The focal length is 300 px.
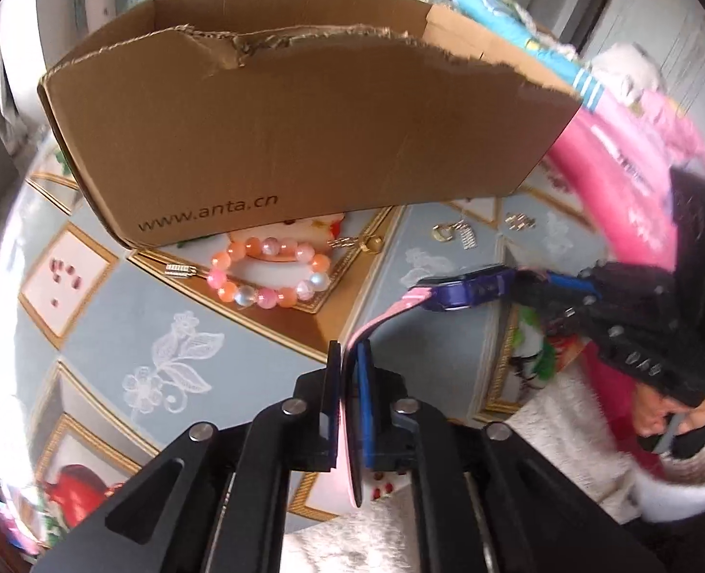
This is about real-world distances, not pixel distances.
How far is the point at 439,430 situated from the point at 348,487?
0.069 metres

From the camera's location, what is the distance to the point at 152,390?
0.109 metres

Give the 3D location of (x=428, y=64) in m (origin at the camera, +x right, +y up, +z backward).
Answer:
(0.032, 0.091, -0.095)

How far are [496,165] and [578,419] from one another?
7.47 inches

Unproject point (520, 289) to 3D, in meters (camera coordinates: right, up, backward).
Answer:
(0.099, -0.003, -0.155)

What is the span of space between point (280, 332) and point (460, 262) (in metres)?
0.118

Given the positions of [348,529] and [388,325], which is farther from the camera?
[388,325]

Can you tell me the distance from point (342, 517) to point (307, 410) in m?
0.072

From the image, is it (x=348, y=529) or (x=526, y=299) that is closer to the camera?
(x=348, y=529)

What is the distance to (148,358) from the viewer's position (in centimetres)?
11.6

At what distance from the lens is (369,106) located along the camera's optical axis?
0.111 meters

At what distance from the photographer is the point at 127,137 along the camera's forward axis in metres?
0.078

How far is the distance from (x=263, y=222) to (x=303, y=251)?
3.2 centimetres

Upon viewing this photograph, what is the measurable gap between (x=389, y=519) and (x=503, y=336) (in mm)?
121

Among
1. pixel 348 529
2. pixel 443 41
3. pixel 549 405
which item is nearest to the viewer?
pixel 348 529

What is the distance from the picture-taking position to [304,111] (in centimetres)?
10.3

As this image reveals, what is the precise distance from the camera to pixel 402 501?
112 millimetres

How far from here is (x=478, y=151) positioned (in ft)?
0.526

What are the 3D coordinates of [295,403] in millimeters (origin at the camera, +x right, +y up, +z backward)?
(-17, -34, -82)

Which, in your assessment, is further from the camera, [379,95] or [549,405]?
[549,405]

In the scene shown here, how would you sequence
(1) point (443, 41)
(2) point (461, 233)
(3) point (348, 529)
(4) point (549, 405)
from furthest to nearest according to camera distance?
(1) point (443, 41) > (2) point (461, 233) > (4) point (549, 405) > (3) point (348, 529)

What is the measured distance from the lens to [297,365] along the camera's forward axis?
0.433ft

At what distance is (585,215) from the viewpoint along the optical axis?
0.247 m
